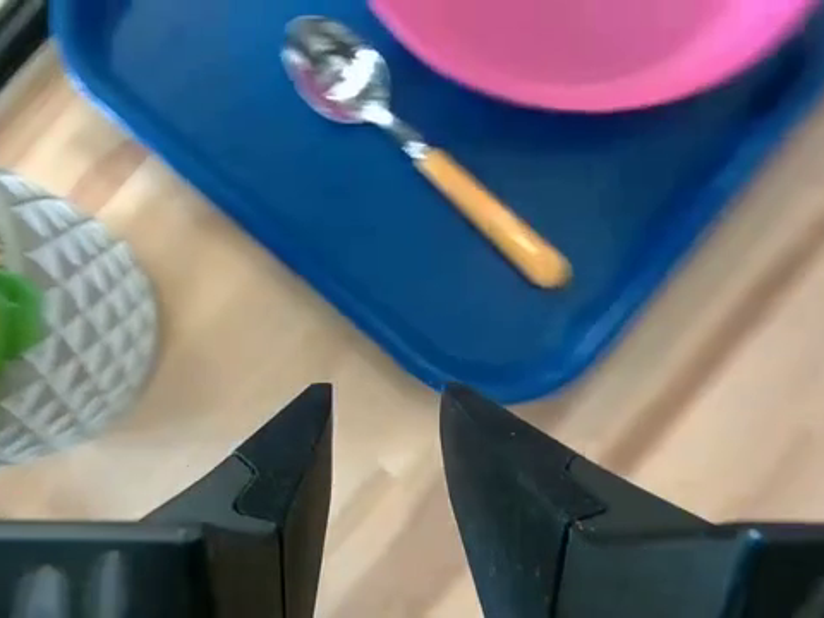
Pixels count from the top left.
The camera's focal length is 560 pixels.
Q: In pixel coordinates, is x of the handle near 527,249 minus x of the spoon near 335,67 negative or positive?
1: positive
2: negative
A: 1
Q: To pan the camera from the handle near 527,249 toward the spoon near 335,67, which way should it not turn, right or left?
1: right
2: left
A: 1
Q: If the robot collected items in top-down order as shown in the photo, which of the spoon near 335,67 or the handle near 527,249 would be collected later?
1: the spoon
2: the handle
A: 2
